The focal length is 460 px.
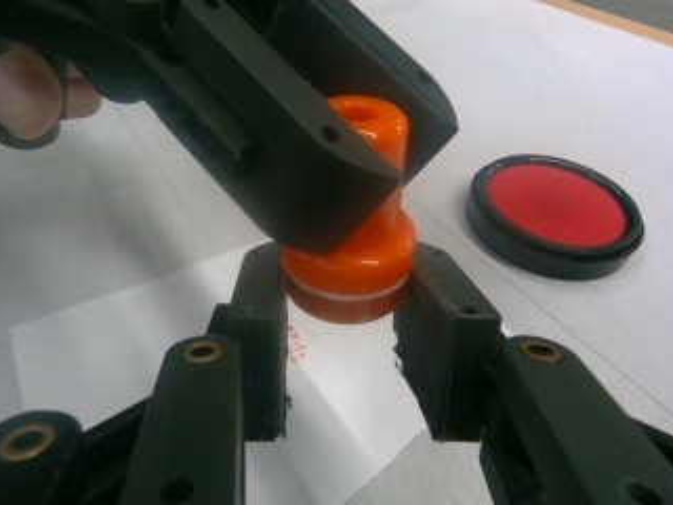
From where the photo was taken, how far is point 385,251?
0.248ft

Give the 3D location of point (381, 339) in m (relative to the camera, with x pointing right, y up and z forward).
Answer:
(0.015, -0.030, 0.160)

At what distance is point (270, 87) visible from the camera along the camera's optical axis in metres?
0.06

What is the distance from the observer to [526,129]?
0.873ft

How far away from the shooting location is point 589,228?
190 millimetres

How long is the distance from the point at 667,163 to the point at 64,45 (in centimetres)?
28.1

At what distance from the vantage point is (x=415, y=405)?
0.473ft

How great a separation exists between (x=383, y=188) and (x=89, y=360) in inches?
4.96

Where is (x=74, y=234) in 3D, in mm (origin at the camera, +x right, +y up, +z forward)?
(-110, 8, 184)

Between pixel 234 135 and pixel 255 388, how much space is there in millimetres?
40

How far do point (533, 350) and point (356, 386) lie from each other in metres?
0.08

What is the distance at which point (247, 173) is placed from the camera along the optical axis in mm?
71

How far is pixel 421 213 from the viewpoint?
20.9 cm

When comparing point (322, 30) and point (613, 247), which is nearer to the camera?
point (322, 30)

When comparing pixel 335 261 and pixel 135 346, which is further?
pixel 135 346

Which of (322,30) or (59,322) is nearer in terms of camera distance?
(322,30)

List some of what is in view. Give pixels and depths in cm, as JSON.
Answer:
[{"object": "white paper sheet", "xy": [97, 356], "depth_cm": 14.6}]

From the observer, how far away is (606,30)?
0.38 metres
